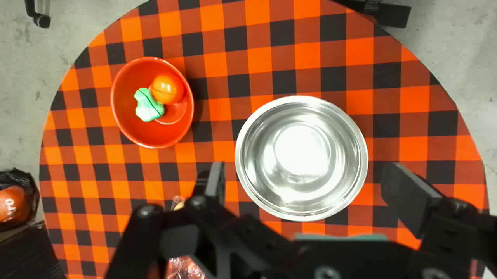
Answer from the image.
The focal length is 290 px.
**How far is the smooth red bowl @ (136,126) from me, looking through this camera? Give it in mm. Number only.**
530

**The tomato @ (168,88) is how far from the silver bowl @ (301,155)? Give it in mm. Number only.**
261

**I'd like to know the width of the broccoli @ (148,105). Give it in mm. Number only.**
56

